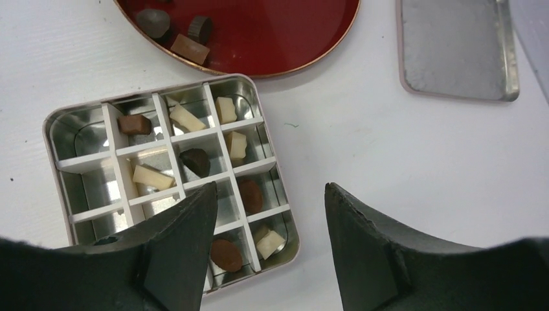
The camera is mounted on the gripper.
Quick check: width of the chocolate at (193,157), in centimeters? It measures about 3.0 centimeters.
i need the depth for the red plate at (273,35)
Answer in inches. The red plate at (273,35) sits about 13.2 inches away.
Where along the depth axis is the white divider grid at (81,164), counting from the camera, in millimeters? Close to 233 millimeters.
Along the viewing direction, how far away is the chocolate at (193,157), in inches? About 10.6 inches.
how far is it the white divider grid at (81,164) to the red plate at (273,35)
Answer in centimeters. 24.4 centimeters
